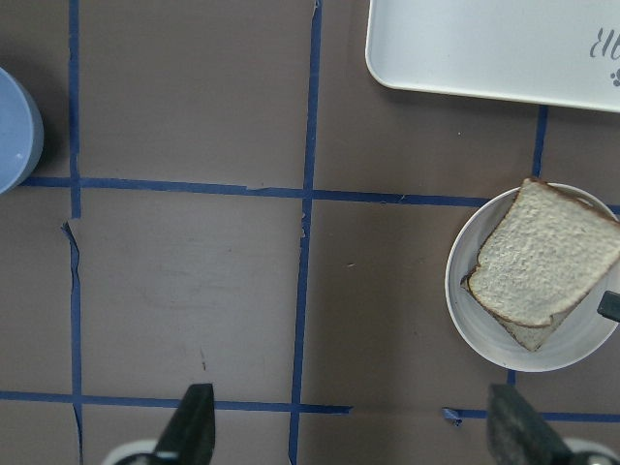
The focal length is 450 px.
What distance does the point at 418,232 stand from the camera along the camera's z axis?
0.487m

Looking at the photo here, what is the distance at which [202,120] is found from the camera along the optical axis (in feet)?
1.526

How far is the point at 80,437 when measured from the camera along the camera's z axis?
50.6 cm

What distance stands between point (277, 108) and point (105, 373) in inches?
13.56

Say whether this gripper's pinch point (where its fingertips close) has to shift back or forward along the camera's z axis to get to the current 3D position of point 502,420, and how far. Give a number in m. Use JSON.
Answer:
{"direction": "back", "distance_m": 0.025}

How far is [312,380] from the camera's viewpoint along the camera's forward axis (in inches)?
19.84

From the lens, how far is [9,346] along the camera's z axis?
48.9cm

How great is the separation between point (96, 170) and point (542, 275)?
1.546ft

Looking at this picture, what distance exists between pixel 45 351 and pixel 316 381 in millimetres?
300

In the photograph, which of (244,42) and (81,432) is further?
(81,432)

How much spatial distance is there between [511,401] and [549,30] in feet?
1.512

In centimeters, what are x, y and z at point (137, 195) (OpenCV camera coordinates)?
(-18.5, -4.1, 47.3)

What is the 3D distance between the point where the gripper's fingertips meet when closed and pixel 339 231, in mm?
330

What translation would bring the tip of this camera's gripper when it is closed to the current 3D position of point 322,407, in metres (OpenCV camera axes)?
(-0.002, 0.138, 0.348)

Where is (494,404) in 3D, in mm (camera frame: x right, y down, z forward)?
(57, 53, 141)

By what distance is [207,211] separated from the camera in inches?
18.78

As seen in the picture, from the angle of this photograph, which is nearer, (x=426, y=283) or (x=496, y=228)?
(x=496, y=228)

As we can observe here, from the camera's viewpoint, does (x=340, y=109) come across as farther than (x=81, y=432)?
No

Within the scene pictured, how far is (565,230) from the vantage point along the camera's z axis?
1.455ft

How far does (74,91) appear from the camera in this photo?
0.458 meters

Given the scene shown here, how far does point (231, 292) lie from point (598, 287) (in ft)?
1.323

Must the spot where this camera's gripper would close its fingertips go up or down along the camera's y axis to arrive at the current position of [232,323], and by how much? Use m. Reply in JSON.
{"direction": "down", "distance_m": 0.040}

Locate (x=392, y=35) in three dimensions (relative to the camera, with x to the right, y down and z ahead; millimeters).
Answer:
(82, -203, 458)

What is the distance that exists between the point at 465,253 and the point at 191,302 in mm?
299

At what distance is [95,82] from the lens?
45.7 cm
